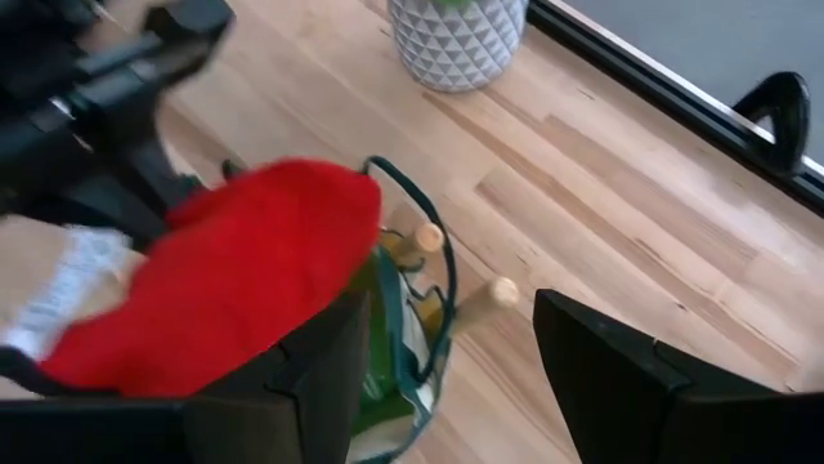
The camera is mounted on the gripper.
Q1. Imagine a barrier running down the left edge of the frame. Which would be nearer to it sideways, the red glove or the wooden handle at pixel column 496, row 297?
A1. the red glove

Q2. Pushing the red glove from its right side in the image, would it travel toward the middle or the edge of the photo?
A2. the edge

